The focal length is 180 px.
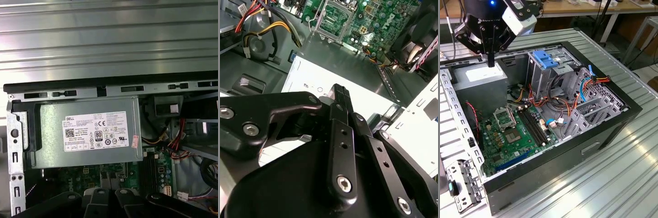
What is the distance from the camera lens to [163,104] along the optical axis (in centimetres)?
22.7

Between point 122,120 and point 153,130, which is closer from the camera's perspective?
point 122,120

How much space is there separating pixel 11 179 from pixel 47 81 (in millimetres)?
116

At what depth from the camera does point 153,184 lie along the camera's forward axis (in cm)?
35.3

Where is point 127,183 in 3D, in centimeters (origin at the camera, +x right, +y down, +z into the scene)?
(3.6, 14.6, 35.3)

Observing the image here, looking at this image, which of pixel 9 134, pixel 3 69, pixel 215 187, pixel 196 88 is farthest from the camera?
pixel 3 69

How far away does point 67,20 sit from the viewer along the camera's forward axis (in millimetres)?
380

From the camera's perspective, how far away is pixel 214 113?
0.839 feet

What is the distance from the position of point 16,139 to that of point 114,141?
112mm

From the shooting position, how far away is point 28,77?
0.367 meters

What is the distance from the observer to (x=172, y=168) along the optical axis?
367 millimetres

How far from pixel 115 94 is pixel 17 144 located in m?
0.124

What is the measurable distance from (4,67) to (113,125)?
0.289m

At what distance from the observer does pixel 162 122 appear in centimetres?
37.8

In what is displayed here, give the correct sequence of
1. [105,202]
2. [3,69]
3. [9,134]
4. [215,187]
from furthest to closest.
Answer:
[3,69], [215,187], [9,134], [105,202]

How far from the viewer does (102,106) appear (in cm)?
21.6

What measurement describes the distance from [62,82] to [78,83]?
0.74 inches

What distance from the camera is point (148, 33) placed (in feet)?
1.295

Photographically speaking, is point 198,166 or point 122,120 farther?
point 198,166

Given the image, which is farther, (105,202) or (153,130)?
(153,130)

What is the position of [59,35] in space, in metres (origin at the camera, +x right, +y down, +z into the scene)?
(-0.106, -0.157, 0.377)

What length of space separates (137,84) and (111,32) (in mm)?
223

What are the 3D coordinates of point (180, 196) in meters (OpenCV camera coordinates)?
(0.142, 0.173, 0.360)
